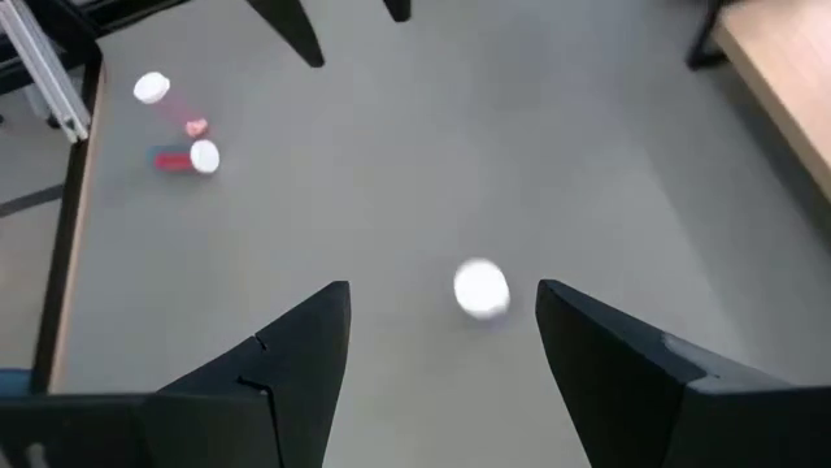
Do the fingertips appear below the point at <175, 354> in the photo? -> no
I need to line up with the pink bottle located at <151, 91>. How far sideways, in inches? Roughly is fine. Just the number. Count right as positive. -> -8
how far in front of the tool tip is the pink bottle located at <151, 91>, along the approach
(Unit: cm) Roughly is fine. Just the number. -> 25
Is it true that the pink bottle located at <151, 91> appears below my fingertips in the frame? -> no
